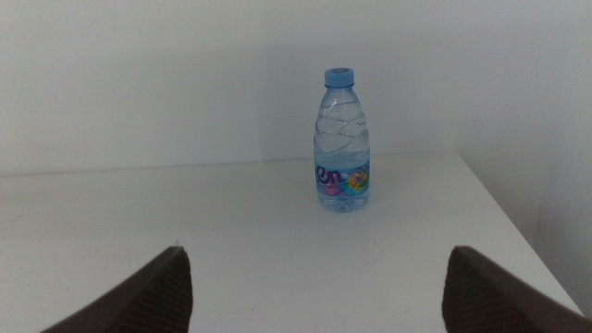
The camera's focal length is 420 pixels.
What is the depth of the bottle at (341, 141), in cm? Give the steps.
Actual span ≈ 16.6 cm
Edge pixels: (341, 67), (341, 211)
Apparent span = 211 - 67 = 144 px
Depth = focal length · actual span / apparent span = 420 · 16.6 / 144 = 48.4 cm
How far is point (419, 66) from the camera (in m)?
0.591
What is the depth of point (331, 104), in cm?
46.2
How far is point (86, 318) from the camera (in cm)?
8.0
